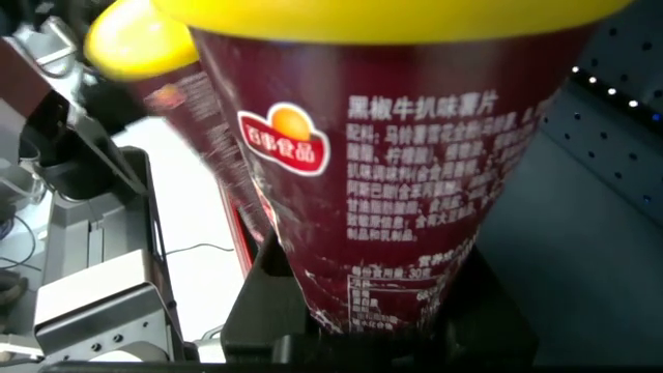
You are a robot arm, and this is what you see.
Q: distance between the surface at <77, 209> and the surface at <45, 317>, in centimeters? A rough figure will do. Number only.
15
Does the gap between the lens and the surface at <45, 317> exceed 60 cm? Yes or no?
No
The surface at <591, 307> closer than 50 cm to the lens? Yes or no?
Yes
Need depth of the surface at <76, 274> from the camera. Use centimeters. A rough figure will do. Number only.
43
